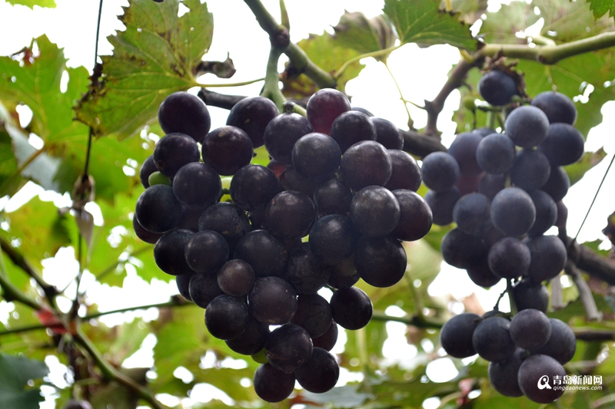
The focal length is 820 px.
Edge to edge, the dark grape at 184,115 spans 2.4 centimetres.
In the real scene, the dark grape at 184,115 and the grape bunch at 510,237 are separated by 17.2 centimetres, point to point.
Measured along its longest side, the grape bunch at 510,237 is about 16.4 centimetres.
